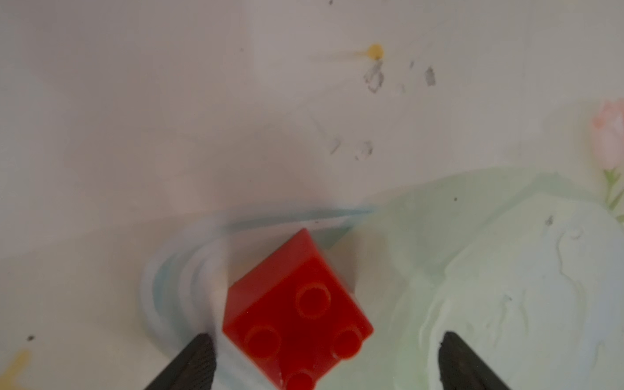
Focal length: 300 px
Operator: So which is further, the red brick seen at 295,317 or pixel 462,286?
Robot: Pixel 462,286.
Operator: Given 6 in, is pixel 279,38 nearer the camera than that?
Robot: Yep.
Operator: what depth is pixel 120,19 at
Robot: About 3.2 in.
